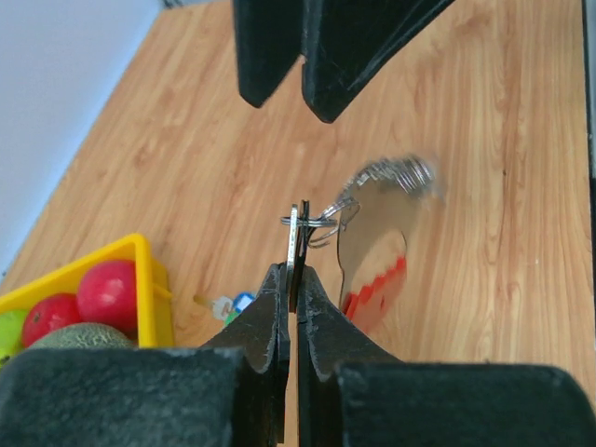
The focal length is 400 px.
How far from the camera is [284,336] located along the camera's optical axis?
0.084m

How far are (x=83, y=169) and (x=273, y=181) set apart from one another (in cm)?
35.0

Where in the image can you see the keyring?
(297, 237)

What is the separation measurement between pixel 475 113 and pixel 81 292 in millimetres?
449

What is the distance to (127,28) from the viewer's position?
765 mm

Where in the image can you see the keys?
(374, 233)

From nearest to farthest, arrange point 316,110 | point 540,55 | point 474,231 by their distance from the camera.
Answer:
point 316,110 → point 474,231 → point 540,55

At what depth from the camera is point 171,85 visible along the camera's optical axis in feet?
2.179

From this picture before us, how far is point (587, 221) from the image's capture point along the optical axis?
0.340 meters

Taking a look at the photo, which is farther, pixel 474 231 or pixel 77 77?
pixel 77 77

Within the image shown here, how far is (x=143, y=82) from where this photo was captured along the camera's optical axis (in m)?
0.701

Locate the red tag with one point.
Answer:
(379,287)

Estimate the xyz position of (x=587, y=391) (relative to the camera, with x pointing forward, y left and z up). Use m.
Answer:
(0.284, -0.207, -0.120)

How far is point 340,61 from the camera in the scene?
0.123m

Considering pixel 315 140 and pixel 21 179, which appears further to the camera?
pixel 21 179

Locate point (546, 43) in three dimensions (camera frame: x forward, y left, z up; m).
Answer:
(0.444, -0.275, 0.200)

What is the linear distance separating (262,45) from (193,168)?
1.301 ft

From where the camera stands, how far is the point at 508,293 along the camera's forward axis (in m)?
0.334

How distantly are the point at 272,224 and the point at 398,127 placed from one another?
7.13 inches

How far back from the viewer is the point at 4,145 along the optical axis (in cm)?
59.0
